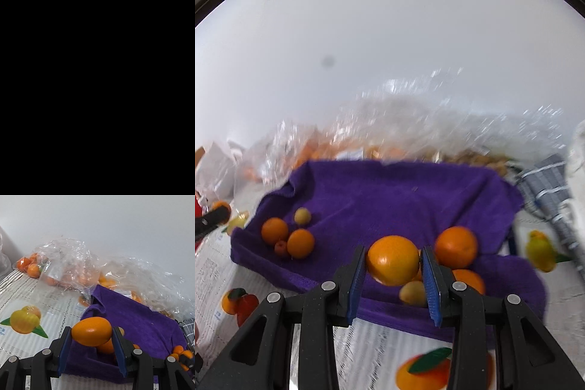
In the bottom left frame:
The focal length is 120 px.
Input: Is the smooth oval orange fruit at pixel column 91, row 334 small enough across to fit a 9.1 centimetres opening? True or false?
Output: True
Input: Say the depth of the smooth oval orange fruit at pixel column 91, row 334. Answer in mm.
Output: 104 millimetres
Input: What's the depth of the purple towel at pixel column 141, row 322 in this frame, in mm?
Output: 306 millimetres
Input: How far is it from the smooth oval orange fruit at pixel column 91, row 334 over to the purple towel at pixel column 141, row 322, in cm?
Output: 24.7 centimetres
